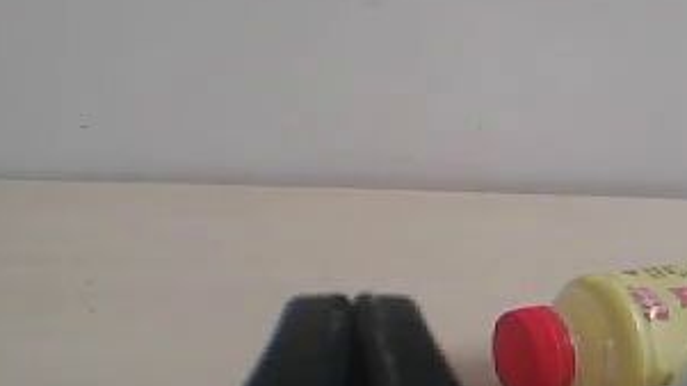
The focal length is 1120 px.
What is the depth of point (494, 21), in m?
0.712
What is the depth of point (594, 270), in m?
0.649
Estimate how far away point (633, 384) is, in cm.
48.7
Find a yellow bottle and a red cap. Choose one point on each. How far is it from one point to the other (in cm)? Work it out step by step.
Yellow bottle: at (619, 334), depth ≈ 48.8 cm
Red cap: at (532, 352), depth ≈ 49.1 cm
Offset in the image plane ≈ 3.8 cm
Depth offset = 49.1 − 48.8 = 0.3 cm
Total distance = √(offset in the image plane² + depth offset²) = √(3.8² + 0.3²) = 3.8 cm
